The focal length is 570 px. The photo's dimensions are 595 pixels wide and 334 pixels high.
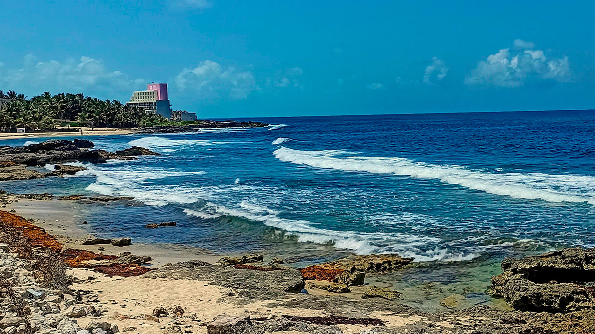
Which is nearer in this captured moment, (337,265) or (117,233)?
(337,265)

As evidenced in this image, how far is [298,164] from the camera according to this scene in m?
40.9

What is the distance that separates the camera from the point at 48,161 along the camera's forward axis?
143 ft

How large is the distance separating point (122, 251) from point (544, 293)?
1032 centimetres

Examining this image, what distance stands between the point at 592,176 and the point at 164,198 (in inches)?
824

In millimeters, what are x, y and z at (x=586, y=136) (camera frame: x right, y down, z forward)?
(33949, -3544, 66061)

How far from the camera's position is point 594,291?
10176 millimetres

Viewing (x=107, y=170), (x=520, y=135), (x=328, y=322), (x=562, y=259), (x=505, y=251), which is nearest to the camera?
(x=328, y=322)

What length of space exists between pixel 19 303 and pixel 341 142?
67.5m

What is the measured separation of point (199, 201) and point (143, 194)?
12.5 feet

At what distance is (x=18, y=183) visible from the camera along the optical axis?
32.0 metres

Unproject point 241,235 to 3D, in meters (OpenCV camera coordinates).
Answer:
(-1.65, 2.05, 17.10)

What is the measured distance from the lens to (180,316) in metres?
9.53

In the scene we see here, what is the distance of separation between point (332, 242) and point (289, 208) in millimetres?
5877

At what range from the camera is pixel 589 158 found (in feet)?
129

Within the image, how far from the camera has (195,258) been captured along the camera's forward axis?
1452cm

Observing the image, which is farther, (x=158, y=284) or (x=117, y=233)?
(x=117, y=233)

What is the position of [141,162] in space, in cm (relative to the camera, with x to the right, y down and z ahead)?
(-1219, -32, 4567)

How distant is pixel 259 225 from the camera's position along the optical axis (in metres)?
18.2

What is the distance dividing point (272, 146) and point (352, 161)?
80.5 feet

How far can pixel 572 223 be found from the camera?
16647 mm

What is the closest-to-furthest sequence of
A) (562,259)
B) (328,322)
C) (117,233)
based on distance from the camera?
1. (328,322)
2. (562,259)
3. (117,233)

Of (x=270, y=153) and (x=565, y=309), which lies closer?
(x=565, y=309)
